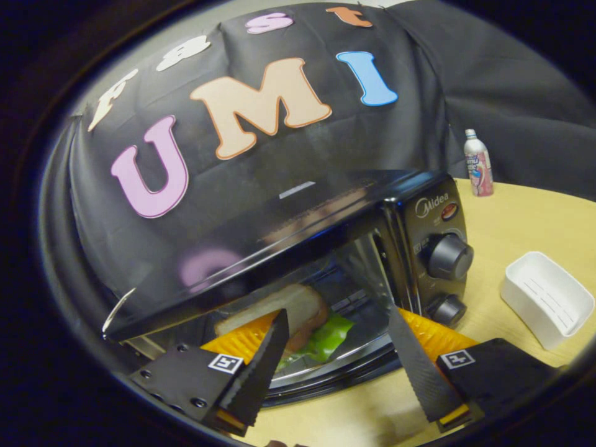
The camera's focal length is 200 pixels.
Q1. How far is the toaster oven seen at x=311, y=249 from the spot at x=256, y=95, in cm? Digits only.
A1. 62.6

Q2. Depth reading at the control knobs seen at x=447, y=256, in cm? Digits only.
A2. 9.6

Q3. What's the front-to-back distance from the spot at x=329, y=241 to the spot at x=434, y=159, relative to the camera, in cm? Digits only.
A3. 59.7

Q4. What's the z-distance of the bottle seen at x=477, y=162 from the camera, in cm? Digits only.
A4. 33.4

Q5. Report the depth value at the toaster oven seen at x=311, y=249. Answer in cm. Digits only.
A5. 9.7

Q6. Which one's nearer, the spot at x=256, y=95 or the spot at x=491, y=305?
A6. spot at x=491, y=305

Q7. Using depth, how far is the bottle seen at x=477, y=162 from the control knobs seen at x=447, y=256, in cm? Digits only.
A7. 46.4

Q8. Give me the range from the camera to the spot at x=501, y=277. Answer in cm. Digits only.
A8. 15.5

